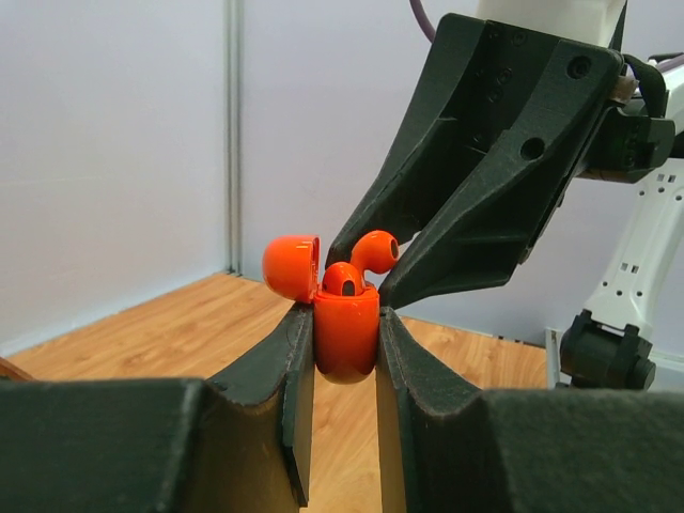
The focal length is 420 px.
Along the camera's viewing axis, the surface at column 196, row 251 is 943 mm out.
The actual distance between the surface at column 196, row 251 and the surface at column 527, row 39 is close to 884 mm.
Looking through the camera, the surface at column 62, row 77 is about 613 mm away.
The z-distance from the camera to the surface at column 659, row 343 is 722 mm.
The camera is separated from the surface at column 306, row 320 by 119 mm.
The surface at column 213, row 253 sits 999 mm from the camera.
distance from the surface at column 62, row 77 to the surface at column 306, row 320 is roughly 706 mm
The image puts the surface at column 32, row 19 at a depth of 566 mm.
